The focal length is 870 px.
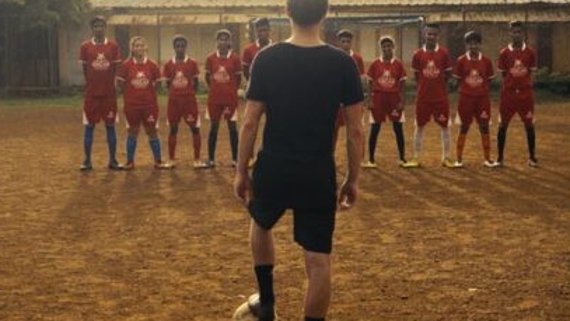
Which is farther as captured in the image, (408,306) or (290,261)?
(290,261)

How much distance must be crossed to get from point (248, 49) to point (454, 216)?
5.20 metres

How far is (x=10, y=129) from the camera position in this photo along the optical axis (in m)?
19.0

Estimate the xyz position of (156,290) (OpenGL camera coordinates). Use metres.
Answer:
(-0.94, -0.95, -6.35)

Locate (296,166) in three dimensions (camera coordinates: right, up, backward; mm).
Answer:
(60, -30, -4684)

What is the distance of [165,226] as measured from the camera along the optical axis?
8.67 m

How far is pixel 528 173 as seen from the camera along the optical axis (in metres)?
11.9

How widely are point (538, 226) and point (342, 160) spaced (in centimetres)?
516

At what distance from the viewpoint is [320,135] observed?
4725 mm

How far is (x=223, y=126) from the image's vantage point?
66.2ft

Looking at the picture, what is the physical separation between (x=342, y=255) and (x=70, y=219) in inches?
126

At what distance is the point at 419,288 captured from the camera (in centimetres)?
638

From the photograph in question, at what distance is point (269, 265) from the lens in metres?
5.12

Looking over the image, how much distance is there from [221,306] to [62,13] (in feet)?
87.3

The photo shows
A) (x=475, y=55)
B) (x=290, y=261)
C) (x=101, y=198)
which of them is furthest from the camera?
(x=475, y=55)

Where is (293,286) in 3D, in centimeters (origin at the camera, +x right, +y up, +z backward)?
(6, -93, -646)

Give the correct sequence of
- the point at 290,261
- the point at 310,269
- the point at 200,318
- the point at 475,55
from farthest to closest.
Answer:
the point at 475,55
the point at 290,261
the point at 200,318
the point at 310,269

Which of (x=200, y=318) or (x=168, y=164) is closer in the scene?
(x=200, y=318)

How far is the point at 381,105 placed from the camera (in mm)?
12727

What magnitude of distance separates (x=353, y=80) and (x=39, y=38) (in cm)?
2907

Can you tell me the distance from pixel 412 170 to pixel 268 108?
7.94m

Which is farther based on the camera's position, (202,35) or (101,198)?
(202,35)

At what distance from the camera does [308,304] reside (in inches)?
186
